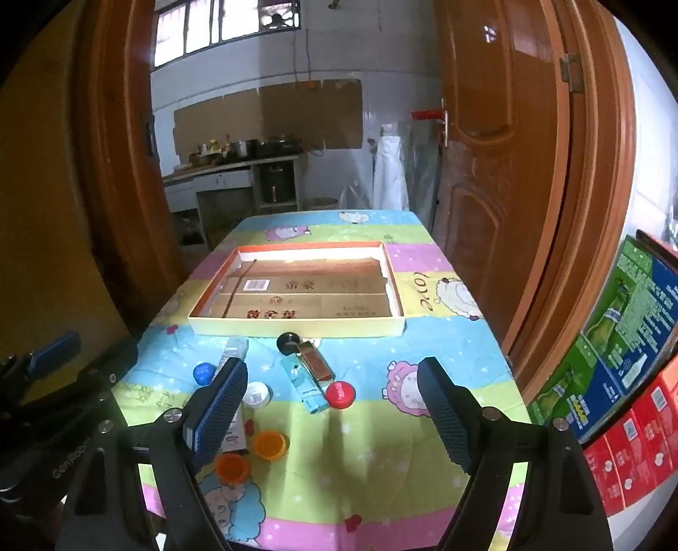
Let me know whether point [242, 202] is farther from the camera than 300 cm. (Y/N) N
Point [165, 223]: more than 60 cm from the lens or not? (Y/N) N
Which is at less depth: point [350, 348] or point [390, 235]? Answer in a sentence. Looking at point [350, 348] and point [390, 235], the camera sits closer to point [350, 348].
